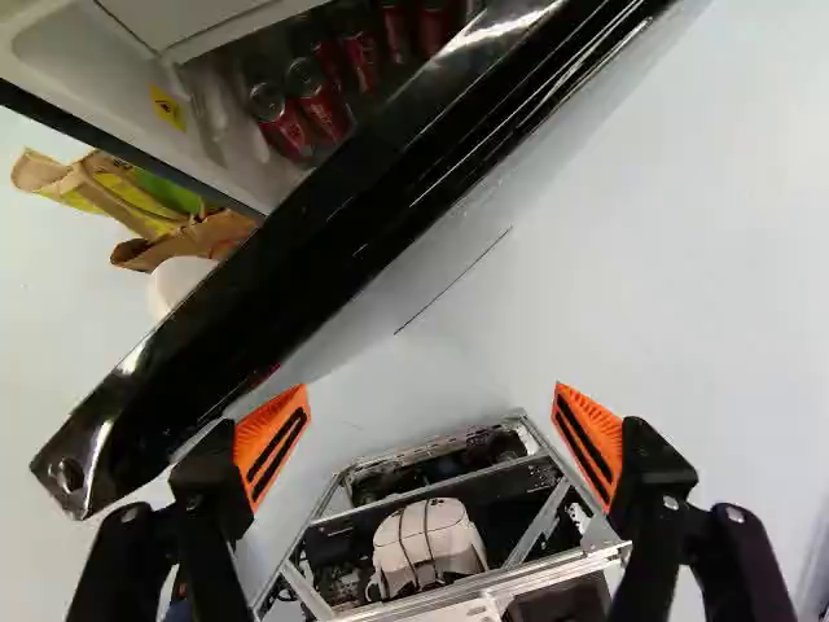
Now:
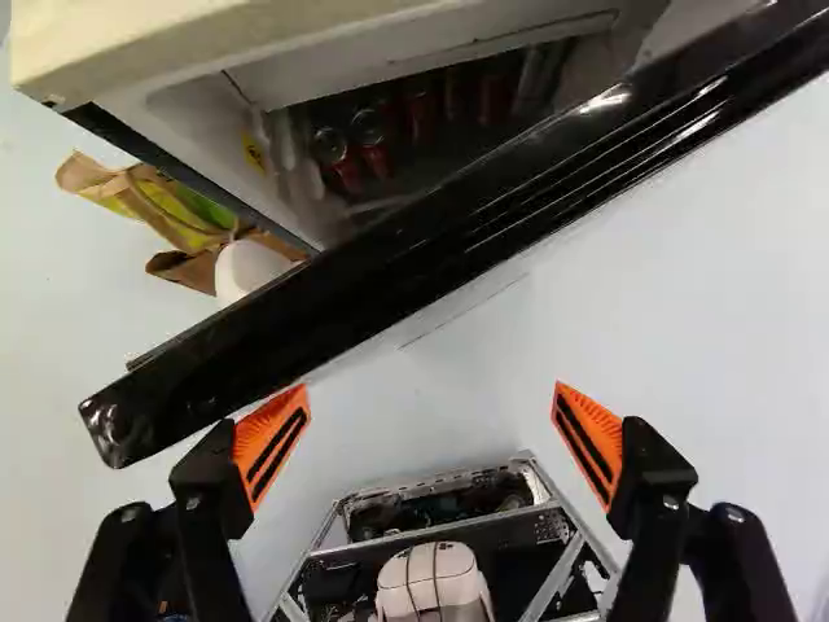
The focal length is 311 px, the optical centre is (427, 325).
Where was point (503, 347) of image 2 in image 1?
[488, 309]
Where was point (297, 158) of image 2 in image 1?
[230, 118]
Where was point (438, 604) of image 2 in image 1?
[431, 556]
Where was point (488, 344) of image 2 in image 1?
[473, 307]
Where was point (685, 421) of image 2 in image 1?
[675, 366]
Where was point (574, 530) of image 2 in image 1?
[561, 476]
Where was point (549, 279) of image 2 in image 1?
[530, 235]
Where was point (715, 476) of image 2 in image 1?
[707, 416]
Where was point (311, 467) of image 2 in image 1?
[310, 444]
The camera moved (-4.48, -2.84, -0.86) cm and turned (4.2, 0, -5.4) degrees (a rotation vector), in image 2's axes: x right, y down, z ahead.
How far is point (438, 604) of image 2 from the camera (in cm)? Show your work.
Same point in image 1: (431, 556)
Lens distortion: small
Corrected for the turn = (431, 556) rotated by (-4.2, 0, 5.4) degrees = (407, 593)
Disparity in x = 407 - 438 = -31 px
Pixels from centre = 407 - 427 = -20 px
Depth = (focal length * move right - pixels from centre * move ahead) / disparity = (311 * (-4.48) - (-20) * (-0.86)) / (-31) = (-1393.28 - 17.2) / (-31) = -1410.48 / (-31) = 45.5 cm
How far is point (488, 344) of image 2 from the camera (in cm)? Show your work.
Same point in image 1: (473, 307)
Lens distortion: small
Corrected for the turn = (473, 307) rotated by (-4.2, 0, 5.4) degrees = (473, 334)
Disparity in x = 473 - 488 = -15 px
Pixels from centre = 473 - 427 = 46 px
Depth = (focal length * move right - pixels from centre * move ahead) / disparity = (311 * (-4.48) - 46 * (-0.86)) / (-15) = (-1393.28 - (-39.56)) / (-15) = -1353.72 / (-15) = 90.2 cm
